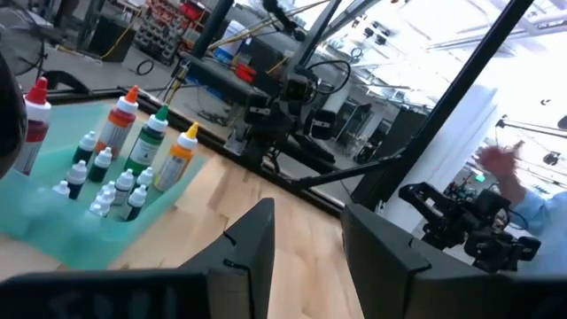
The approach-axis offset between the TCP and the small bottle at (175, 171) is twenty-four centimetres.
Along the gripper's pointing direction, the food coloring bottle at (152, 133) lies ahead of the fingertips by twenty-three centimetres.
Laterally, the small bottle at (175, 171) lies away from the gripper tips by fifteen centimetres to the left.
